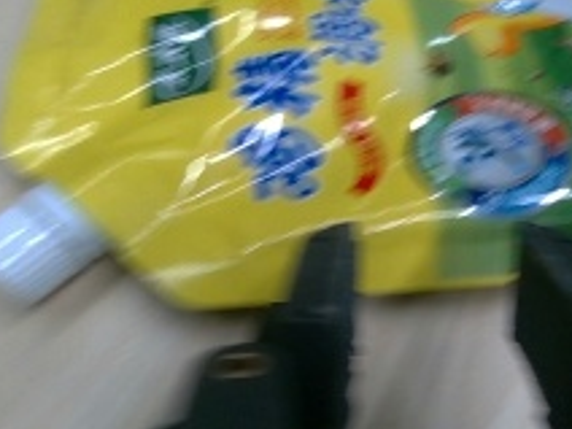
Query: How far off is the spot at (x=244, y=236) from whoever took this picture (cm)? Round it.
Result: 14
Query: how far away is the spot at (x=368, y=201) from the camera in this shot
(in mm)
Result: 141
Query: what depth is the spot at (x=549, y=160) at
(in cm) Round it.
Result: 14
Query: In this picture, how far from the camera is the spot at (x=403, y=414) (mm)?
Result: 131
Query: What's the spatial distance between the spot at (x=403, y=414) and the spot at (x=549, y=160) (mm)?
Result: 73
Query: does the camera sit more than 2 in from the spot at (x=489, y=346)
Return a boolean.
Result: True
